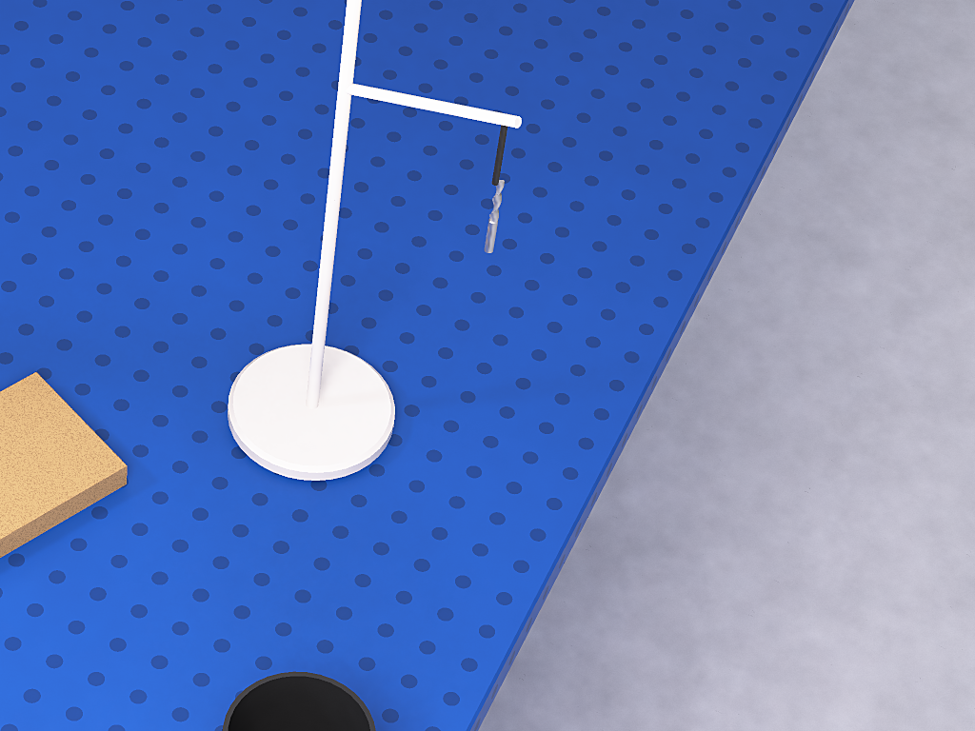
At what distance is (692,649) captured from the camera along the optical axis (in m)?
2.633

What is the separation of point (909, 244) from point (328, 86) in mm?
994

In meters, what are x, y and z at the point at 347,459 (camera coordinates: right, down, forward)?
(-0.089, 0.059, 1.911)

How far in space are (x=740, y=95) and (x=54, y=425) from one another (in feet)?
1.938

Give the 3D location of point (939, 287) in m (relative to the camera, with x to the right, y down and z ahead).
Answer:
(0.442, -0.076, 2.950)

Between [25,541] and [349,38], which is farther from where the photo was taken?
[25,541]

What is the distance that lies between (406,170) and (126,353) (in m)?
0.259

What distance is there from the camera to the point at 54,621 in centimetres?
182.3

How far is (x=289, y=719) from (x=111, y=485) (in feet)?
0.763

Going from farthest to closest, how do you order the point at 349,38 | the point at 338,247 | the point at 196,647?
the point at 338,247 → the point at 196,647 → the point at 349,38

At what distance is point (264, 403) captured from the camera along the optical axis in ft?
6.343

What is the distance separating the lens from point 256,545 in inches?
73.86

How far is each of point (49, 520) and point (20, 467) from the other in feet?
0.128

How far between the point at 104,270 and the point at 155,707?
1.150ft

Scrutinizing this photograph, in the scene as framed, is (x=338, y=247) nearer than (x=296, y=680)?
No

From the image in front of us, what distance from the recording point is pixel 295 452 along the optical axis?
191.0 cm

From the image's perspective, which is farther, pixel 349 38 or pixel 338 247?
pixel 338 247

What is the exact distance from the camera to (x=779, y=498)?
2.755 metres

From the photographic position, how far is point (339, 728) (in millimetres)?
1725

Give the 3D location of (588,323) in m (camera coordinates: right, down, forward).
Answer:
(0.068, -0.029, 2.028)

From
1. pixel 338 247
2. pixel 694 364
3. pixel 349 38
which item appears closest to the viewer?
pixel 349 38

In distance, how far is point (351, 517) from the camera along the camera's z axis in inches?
74.76

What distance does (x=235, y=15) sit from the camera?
2.185 meters
